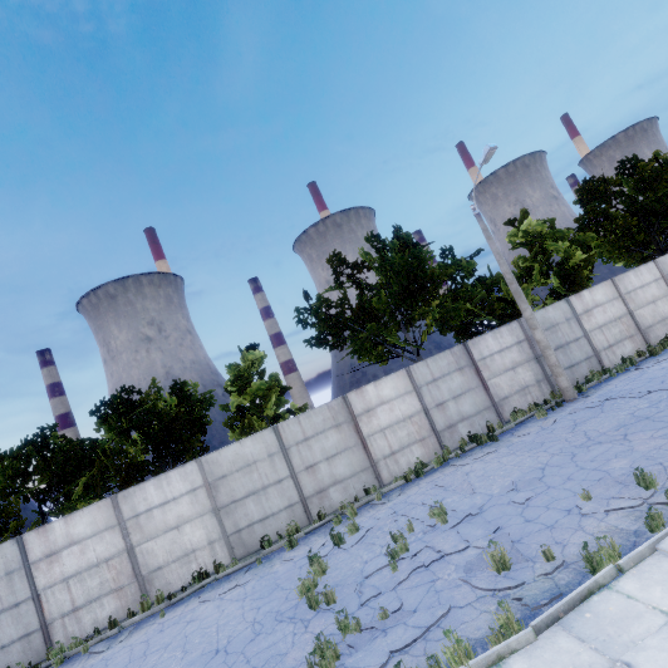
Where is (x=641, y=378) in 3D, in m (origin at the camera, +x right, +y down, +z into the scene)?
(11.47, 1.68, 15.36)

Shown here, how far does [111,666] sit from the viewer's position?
10.0 meters

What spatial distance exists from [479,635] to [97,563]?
12410 millimetres

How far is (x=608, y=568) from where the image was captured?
6118 mm

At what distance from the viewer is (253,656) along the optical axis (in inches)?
312

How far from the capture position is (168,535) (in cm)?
1359

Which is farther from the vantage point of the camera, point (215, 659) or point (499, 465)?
point (499, 465)

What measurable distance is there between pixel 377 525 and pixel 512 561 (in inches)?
191

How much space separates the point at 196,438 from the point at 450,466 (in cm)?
1138

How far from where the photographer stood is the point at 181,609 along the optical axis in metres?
11.8

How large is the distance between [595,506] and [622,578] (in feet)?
7.61

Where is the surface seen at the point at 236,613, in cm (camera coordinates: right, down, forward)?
(-243, 694, 1004)

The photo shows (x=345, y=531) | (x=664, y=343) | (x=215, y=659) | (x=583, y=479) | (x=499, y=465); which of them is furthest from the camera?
(x=664, y=343)

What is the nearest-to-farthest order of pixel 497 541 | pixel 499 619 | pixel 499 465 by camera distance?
pixel 499 619 < pixel 497 541 < pixel 499 465

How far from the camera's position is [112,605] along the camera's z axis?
42.2 feet

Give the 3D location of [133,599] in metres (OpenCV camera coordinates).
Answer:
(-6.50, 8.60, 13.00)

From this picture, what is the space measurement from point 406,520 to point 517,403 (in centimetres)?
860

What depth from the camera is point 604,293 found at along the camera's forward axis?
19.4 metres

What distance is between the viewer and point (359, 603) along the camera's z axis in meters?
8.21

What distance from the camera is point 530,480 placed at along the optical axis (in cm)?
1043

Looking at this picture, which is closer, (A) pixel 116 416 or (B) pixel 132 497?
(B) pixel 132 497

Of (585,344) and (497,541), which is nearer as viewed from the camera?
(497,541)

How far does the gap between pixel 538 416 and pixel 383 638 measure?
11455mm
